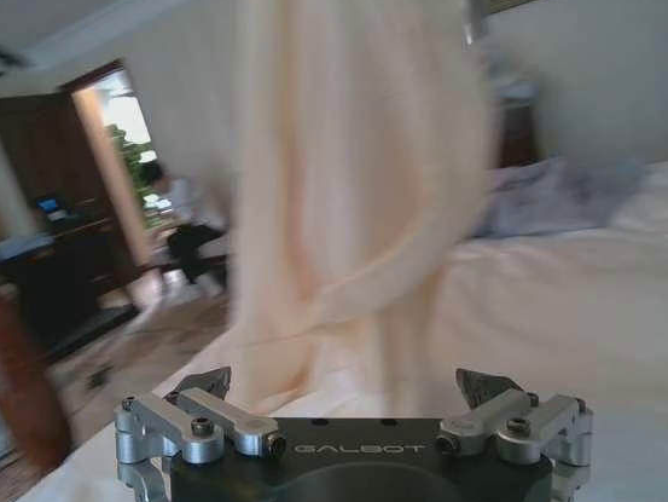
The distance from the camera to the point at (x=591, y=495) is 37 cm.
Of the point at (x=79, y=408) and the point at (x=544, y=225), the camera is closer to the point at (x=544, y=225).
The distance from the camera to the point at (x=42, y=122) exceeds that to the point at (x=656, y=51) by 162 cm.
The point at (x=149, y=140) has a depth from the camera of 450 cm.
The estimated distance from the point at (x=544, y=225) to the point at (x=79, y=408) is 226 cm.
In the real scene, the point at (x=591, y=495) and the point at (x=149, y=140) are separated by 474 cm, point to point.
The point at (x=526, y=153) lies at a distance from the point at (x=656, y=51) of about 98 cm.
